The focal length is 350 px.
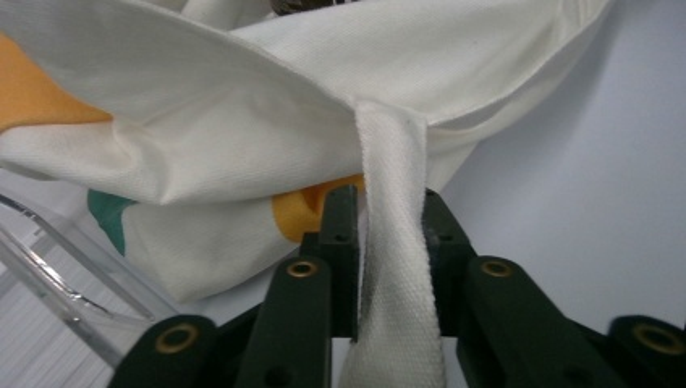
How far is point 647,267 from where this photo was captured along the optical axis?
134mm

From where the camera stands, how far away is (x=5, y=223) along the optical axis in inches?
7.39

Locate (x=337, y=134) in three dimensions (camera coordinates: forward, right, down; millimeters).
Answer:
(122, -2, -20)

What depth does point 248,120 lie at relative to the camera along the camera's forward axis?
12.0cm

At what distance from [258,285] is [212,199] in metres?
0.048

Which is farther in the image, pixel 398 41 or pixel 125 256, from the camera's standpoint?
pixel 125 256

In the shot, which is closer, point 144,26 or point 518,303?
point 518,303

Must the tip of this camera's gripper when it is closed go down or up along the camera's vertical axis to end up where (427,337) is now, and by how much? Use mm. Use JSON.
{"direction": "down", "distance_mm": 21}

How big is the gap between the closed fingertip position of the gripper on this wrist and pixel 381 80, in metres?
0.054

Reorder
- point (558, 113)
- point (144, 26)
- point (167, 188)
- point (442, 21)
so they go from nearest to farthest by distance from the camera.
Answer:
1. point (144, 26)
2. point (167, 188)
3. point (442, 21)
4. point (558, 113)

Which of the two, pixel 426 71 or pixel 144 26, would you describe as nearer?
pixel 144 26

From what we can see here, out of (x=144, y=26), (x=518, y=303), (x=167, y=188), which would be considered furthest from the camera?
(x=167, y=188)

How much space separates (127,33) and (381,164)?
3.12 inches

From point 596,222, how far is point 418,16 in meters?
0.111

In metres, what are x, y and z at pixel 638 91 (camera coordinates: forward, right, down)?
(0.172, 0.145, -0.051)

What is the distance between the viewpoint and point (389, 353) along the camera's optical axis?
0.229 ft

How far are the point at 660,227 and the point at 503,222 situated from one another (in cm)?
6.0

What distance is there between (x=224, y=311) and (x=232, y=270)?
2.0 cm

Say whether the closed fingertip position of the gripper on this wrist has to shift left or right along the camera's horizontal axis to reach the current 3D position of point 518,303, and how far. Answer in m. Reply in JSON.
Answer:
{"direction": "right", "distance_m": 0.021}

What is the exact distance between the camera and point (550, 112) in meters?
0.171

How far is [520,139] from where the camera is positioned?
0.168 metres

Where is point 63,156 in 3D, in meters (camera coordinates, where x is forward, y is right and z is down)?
(0.112, -0.090, -0.012)

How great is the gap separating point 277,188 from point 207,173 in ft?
0.078

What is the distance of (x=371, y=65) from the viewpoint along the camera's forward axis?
13.0 centimetres

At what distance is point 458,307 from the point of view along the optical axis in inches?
3.06

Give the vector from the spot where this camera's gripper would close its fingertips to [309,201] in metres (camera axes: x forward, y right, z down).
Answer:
(0.019, -0.022, -0.005)

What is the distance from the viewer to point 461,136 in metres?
0.146
